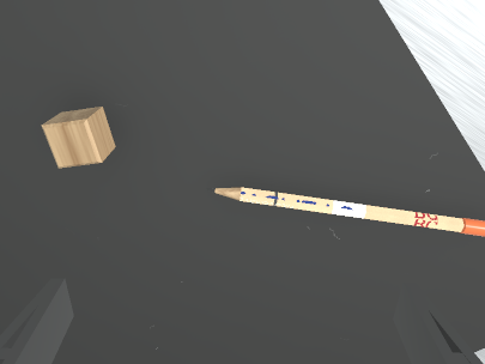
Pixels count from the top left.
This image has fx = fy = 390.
camera to the surface at (91, 45) distance pls
Give it in m. Answer: 0.172 metres.
camera to the pencil at (357, 209) distance pls
Give it in m. Answer: 0.198 metres.
camera to the surface at (134, 5) distance pls
Give it in m. Answer: 0.163 metres.
camera to the block at (79, 136) distance pls
Give it in m. Answer: 0.170 metres.
